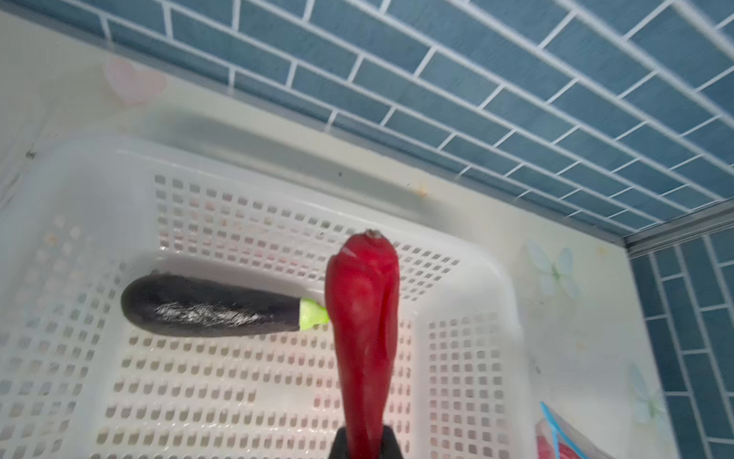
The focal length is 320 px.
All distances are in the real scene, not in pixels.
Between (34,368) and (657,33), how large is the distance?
543 millimetres

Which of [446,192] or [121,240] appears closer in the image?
[121,240]

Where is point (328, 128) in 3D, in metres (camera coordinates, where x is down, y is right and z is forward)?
(-0.117, -0.050, 0.418)

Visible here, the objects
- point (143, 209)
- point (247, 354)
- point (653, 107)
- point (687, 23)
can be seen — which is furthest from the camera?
point (653, 107)

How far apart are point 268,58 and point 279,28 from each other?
0.036m

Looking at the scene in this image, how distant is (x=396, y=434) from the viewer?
30.3cm

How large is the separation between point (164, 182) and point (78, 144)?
0.047 metres

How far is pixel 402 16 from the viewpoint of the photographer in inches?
12.43

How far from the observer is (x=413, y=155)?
0.484 m

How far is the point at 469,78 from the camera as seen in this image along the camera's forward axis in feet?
1.206

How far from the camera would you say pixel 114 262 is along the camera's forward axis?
0.247 m

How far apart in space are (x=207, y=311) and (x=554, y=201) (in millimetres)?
561

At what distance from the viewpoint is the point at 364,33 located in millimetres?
330

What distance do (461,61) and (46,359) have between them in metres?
0.411

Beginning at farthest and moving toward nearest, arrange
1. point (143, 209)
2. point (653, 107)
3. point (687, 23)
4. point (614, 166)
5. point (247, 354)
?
point (614, 166) > point (653, 107) > point (687, 23) > point (247, 354) > point (143, 209)

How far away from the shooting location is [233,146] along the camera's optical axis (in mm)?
341

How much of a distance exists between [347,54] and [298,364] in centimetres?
29.8

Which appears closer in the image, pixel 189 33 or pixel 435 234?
pixel 435 234

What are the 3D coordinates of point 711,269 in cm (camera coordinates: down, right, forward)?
(6.5, 59.1, 55.4)

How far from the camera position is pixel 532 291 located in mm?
462

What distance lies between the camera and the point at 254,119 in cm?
37.1

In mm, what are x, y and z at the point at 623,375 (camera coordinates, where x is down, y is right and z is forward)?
(210, 395, 483)
